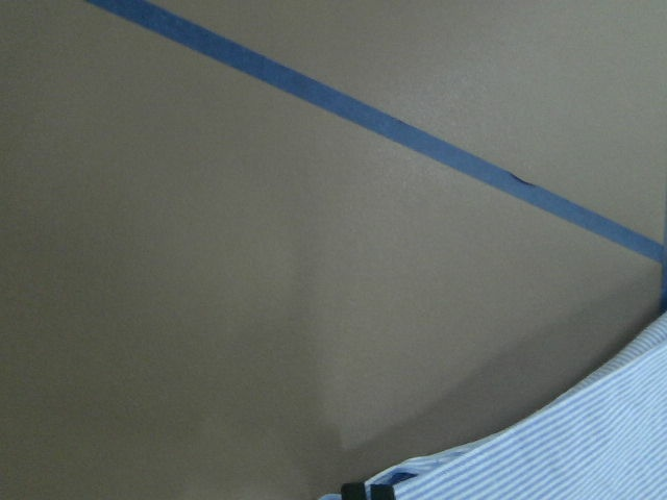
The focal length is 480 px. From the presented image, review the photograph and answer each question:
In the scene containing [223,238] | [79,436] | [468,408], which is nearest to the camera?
[79,436]

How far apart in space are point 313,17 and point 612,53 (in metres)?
0.16

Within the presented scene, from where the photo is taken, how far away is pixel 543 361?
0.686 ft

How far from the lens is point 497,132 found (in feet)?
0.72

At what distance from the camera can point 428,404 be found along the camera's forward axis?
7.32 inches

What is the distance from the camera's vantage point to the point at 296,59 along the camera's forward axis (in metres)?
0.19

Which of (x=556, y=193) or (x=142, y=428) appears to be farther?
(x=556, y=193)

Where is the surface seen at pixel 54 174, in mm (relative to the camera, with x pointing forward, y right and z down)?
(154, -89, -25)

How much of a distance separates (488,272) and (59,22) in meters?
0.18

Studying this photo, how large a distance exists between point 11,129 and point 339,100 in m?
0.11

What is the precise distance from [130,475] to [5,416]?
0.04 m

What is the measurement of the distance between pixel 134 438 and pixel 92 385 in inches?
0.82

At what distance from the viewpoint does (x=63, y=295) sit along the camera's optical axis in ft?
0.49

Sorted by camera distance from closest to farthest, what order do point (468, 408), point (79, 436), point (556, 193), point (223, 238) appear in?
point (79, 436) → point (223, 238) → point (468, 408) → point (556, 193)

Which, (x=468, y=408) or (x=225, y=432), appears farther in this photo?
(x=468, y=408)

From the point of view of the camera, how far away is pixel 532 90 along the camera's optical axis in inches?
9.02

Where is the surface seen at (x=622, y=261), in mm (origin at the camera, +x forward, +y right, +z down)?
(235, 140, 4)

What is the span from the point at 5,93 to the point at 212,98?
0.211ft

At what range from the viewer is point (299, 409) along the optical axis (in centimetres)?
16.8

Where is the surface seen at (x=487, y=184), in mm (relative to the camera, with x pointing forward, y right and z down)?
(212, 67, -30)

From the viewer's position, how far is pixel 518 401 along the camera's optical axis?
201 millimetres

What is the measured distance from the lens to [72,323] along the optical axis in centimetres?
14.9

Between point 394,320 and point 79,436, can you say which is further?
point 394,320
